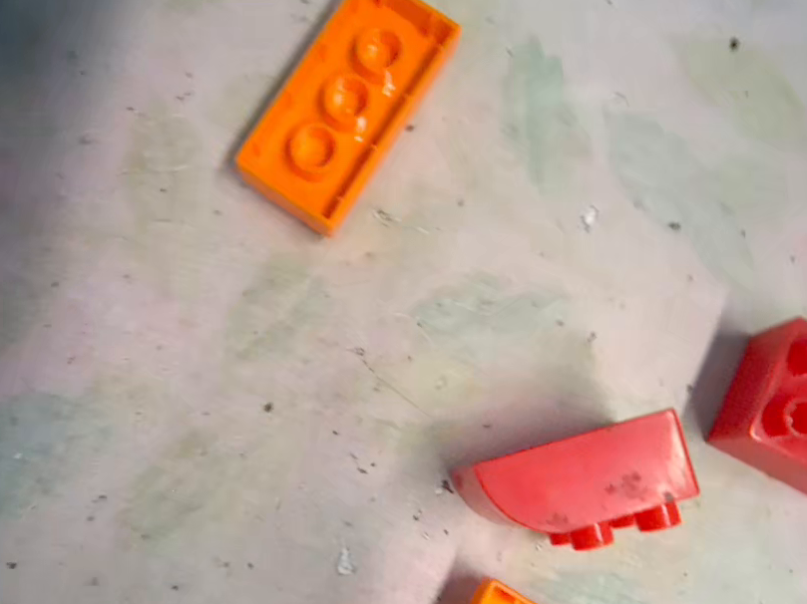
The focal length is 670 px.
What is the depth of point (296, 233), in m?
0.190
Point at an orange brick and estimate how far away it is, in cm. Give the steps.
Position in the image: (321, 140)
Endpoints: (297, 67), (398, 135)
Size in the image = √((398 − 297)² + (135 − 67)²) = 122 px
Physical size ≈ 3.3 cm
Depth = focal length × physical size / size in the image = 670 × 3.3 / 122 = 18.1 cm
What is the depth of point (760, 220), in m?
0.188
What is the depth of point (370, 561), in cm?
18.0
